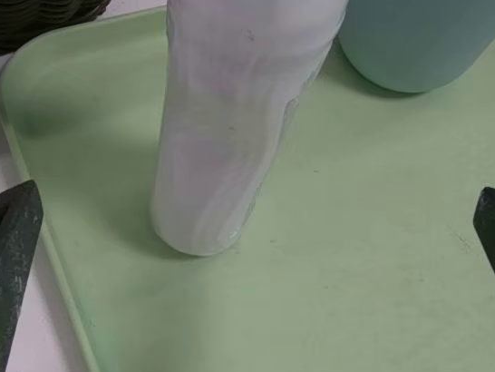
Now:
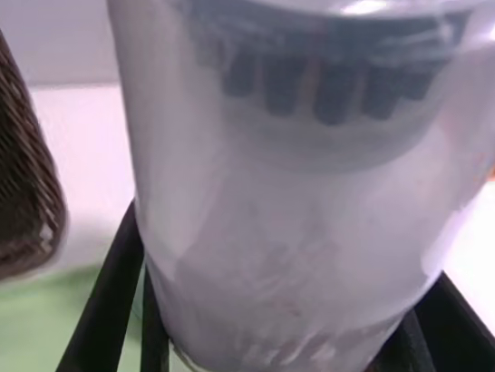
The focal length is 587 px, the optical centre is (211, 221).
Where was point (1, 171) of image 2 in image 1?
out of view
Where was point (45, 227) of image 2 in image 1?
out of view
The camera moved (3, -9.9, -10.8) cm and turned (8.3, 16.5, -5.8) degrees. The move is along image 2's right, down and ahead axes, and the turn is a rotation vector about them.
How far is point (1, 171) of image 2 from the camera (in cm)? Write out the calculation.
Same point in image 1: out of view, so can't triangulate
Depth by eye ≈ 32.6 cm
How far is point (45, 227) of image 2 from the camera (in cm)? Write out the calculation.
Same point in image 1: out of view, so can't triangulate
Depth by eye ≈ 29.3 cm
